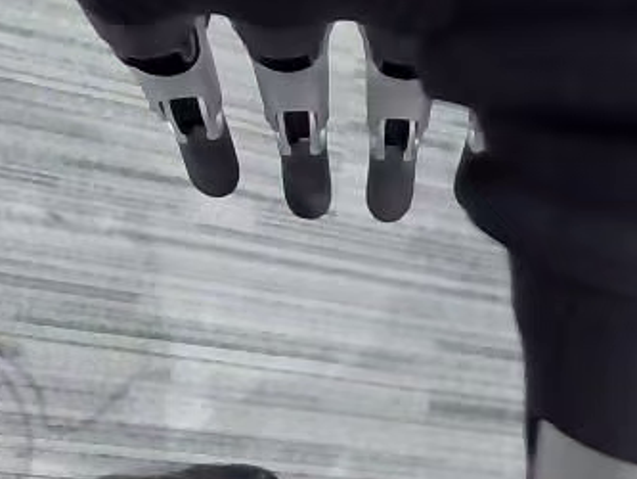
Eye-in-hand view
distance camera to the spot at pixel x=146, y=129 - 697 mm
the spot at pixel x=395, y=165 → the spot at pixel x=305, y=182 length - 33 mm
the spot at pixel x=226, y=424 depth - 618 mm
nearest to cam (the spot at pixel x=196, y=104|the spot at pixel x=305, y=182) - The spot at pixel x=196, y=104
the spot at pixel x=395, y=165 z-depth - 177 mm
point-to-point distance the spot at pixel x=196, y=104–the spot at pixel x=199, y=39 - 22 mm
